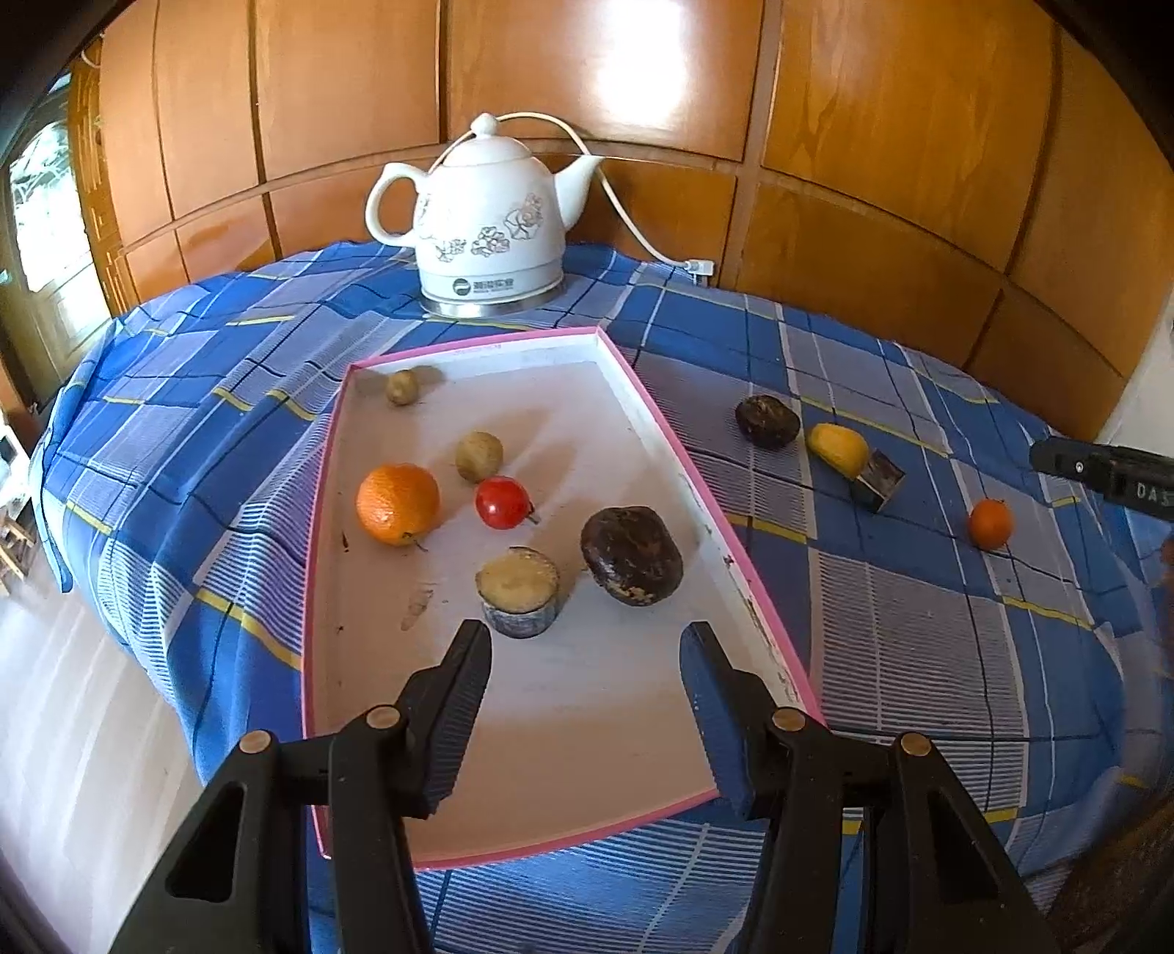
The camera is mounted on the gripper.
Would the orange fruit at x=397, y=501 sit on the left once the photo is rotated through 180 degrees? no
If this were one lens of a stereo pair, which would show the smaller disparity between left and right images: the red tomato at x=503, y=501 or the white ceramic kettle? the white ceramic kettle
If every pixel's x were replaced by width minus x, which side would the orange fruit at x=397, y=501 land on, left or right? right
